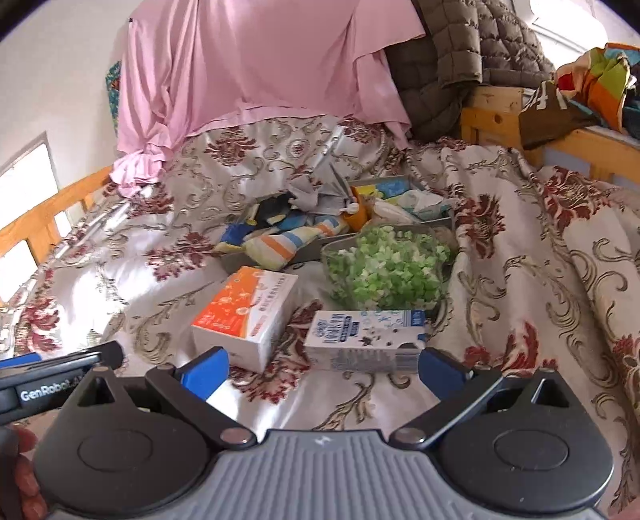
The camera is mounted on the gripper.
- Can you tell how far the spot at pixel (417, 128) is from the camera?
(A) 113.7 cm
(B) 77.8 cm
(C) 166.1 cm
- B
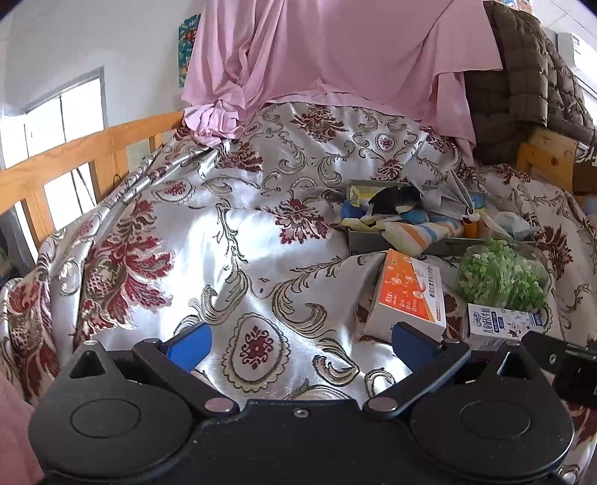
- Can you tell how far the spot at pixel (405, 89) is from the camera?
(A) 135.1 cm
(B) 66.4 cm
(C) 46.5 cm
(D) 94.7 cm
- D
